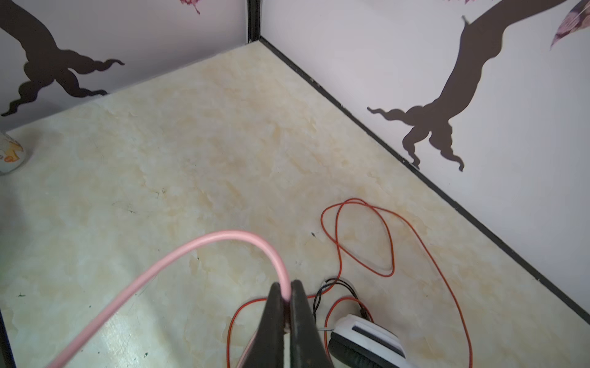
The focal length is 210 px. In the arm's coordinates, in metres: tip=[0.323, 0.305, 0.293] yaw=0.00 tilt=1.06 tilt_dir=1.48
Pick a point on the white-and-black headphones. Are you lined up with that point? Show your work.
White-and-black headphones: pixel (367, 337)
Spot straight below the gripper: (283, 292)
Error right in the image ≈ 0.129 m
Error up in the image ≈ -0.029 m
Image right, in the arm's axes = (cos(yaw), sin(yaw)) = (cos(0.00), sin(0.00)) = (1.000, 0.000)
Image up, in the arm's axes = (-sin(yaw), cos(yaw)) = (0.000, 1.000)
Move = error right · image right + error up · image up = 0.129 · (1.000, 0.000) + (-0.029) · (0.000, 1.000) = (0.129, -0.029) m
Goal = tip + move = (0.323, 0.305) + (0.129, -0.029) = (0.452, 0.276) m
Distance to move = √(0.129² + (-0.029)²) = 0.132 m
Lined up (within 0.02 m)? 0.132 ≥ 0.02, so no
